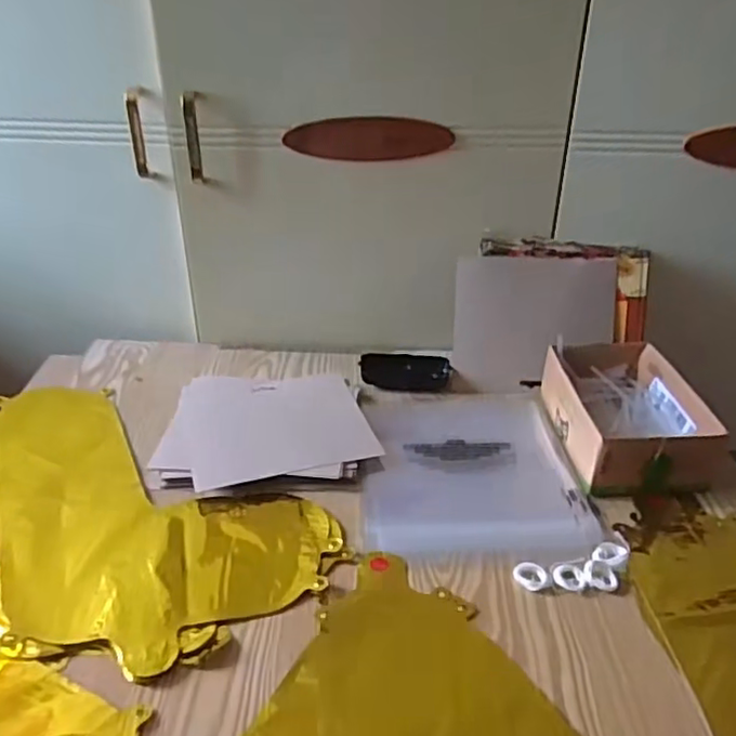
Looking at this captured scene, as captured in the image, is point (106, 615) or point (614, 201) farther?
point (614, 201)

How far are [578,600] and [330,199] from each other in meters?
0.55

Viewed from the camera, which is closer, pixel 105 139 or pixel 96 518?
pixel 96 518

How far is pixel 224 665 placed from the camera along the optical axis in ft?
1.60

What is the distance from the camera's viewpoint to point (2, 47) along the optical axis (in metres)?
1.05

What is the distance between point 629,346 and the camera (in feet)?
2.65

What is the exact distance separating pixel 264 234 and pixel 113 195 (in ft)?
1.52

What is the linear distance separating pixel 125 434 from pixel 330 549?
0.29 metres

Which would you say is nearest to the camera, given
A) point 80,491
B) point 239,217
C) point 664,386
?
point 80,491

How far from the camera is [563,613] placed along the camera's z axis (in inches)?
20.90

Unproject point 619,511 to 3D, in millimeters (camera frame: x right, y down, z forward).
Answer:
(244, 139, 639)

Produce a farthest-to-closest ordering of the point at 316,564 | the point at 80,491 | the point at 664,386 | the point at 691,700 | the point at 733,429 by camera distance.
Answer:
1. the point at 733,429
2. the point at 664,386
3. the point at 80,491
4. the point at 316,564
5. the point at 691,700

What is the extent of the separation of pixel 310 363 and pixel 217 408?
15.7 centimetres

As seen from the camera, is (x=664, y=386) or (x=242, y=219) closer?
(x=664, y=386)

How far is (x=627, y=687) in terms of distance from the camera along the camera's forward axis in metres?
0.48

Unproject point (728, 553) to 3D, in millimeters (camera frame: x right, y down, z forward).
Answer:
(322, 166, 589)

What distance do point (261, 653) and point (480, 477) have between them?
0.28 m

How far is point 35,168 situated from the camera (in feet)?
3.60

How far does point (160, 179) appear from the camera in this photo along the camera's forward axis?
0.81 m

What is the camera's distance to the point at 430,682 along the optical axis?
0.47m

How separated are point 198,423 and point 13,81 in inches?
28.99

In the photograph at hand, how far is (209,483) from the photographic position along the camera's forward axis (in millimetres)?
661

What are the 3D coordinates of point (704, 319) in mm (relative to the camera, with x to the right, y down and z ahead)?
(565, -81, 1108)
